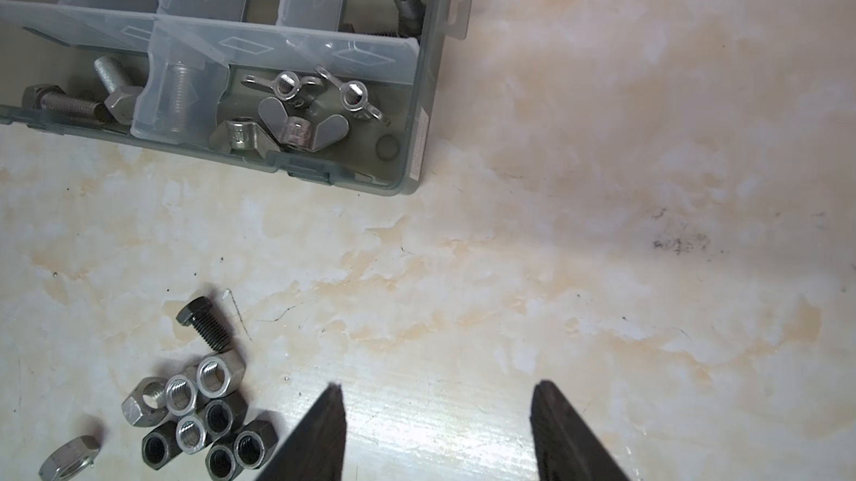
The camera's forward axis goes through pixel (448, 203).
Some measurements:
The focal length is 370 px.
Give the single flat silver nut's location relative to the fingertip point as (x, y, z) in millimeters; axes follow the camera with x right, y up, z backward.
=> -230, -105, -135
